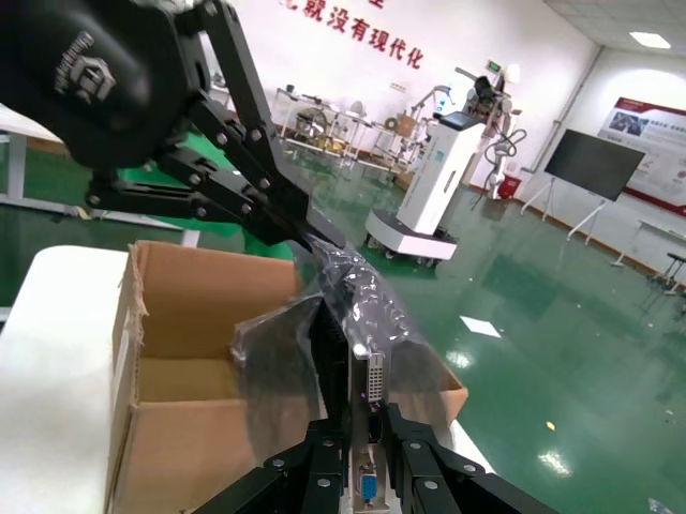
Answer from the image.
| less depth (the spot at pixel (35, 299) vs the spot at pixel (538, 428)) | the spot at pixel (35, 299) |
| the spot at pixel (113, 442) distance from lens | 0.37 meters |
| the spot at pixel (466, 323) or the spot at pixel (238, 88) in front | the spot at pixel (238, 88) |
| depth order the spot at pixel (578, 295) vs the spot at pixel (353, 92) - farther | the spot at pixel (353, 92) |
